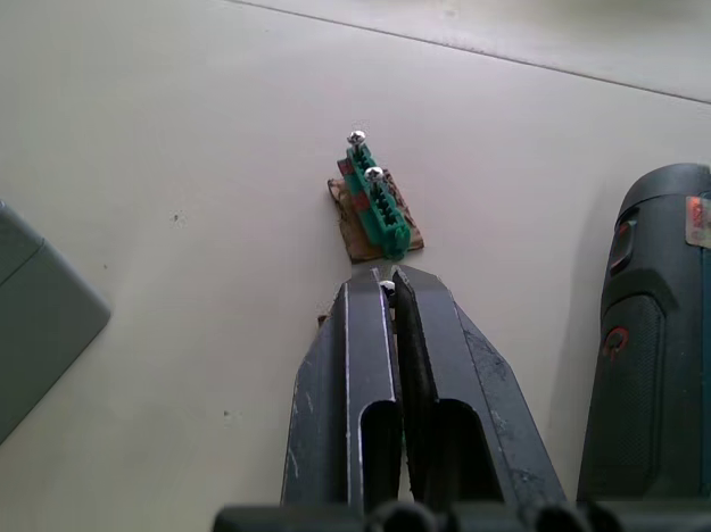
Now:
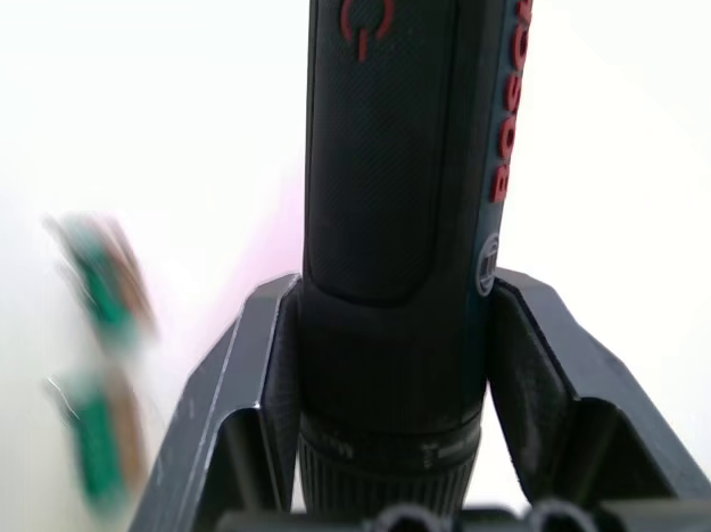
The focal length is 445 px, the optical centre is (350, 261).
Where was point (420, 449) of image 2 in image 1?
moved
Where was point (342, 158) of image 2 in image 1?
moved
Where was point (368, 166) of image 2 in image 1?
moved
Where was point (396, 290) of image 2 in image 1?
moved
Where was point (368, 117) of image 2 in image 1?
moved
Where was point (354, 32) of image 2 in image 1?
moved
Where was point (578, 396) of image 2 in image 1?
on the gripper
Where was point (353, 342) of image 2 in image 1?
moved
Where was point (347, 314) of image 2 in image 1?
moved
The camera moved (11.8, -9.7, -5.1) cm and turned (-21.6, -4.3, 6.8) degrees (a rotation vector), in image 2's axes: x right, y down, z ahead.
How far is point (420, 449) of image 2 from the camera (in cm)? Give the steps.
Match in image 1: it moved, so can't triangulate
Depth by eye ≈ 7.8 cm
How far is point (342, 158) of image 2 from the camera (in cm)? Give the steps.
Match in image 1: it moved, so can't triangulate
Depth by eye ≈ 6.8 cm
